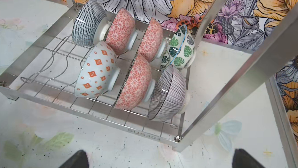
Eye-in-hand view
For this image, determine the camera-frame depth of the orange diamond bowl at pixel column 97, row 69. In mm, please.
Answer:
263
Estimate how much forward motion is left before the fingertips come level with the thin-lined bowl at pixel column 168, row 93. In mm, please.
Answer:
148
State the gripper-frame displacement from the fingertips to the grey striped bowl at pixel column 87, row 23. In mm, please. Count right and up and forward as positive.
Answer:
[-161, 28, 288]
